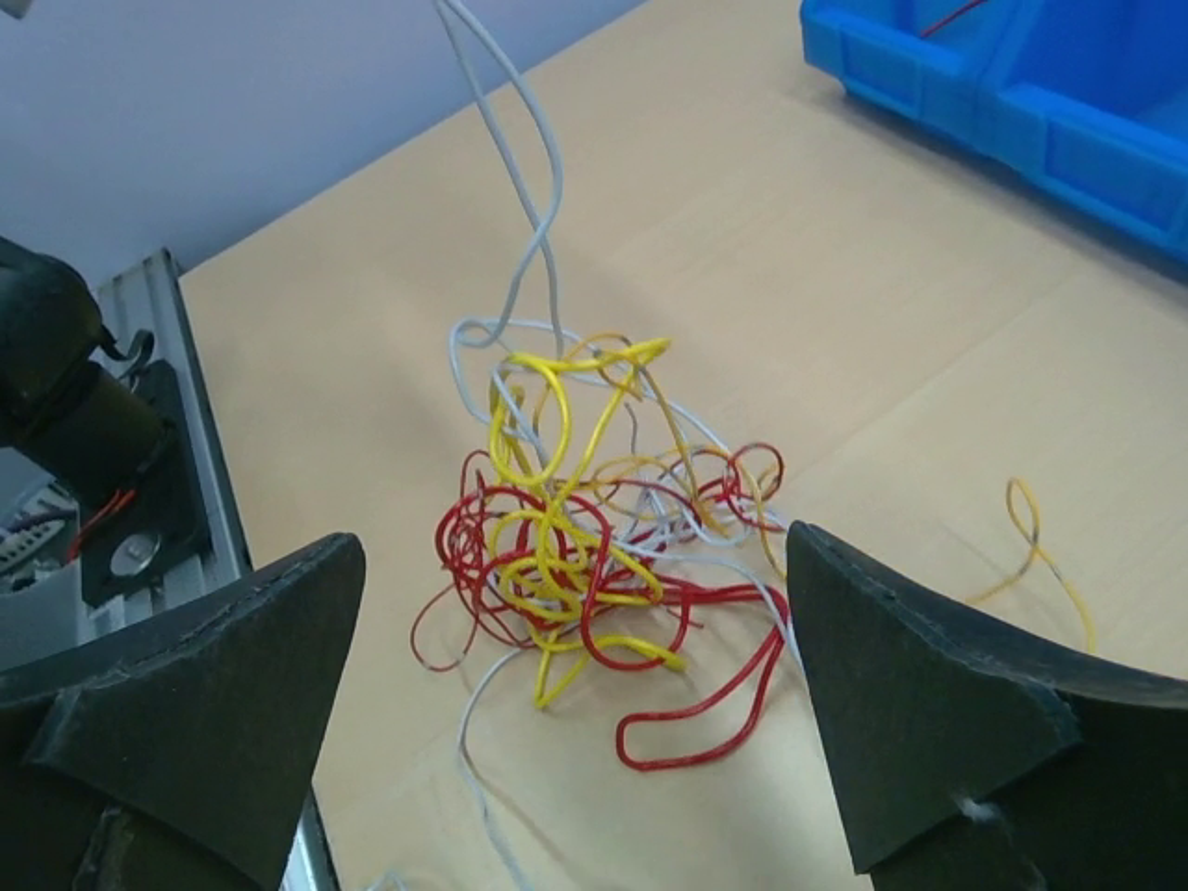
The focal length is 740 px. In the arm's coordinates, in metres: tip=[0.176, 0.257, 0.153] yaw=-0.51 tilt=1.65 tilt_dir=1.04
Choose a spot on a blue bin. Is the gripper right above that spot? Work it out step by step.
Blue bin: pixel (1042, 103)
Spot straight below the gripper: (700, 778)
Offset right in the picture ≈ 0.192 m
Offset up in the picture ≈ 0.240 m
Picture right, in the arm's axes = (cos(yaw), sin(yaw)) = (cos(-0.51), sin(-0.51)) = (0.873, -0.488)
Picture up, in the arm's axes = (-sin(yaw), cos(yaw)) = (0.488, 0.873)
Move = offset right · picture right + offset up · picture up = 0.192 · (0.873, -0.488) + 0.240 · (0.488, 0.873) = (0.285, 0.116) m
Goal = tip + move = (0.176, 0.257) + (0.285, 0.116) = (0.461, 0.373) m
Length of the move = √(0.285² + 0.116²) = 0.308 m
Lined up (within 0.02 m)? 0.308 ≥ 0.02, so no
